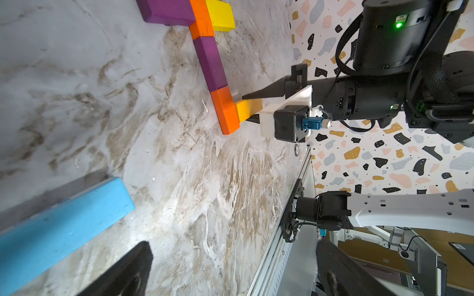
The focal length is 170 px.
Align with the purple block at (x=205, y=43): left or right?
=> left
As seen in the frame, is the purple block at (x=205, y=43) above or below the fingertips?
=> above
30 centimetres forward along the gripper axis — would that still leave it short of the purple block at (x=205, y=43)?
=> no
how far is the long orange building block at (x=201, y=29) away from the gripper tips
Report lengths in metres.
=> roughly 0.224 metres
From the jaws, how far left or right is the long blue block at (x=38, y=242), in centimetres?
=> left 11.2 centimetres
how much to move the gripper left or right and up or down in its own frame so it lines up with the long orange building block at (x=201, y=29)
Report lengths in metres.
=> left 0.039 metres; up 0.123 metres
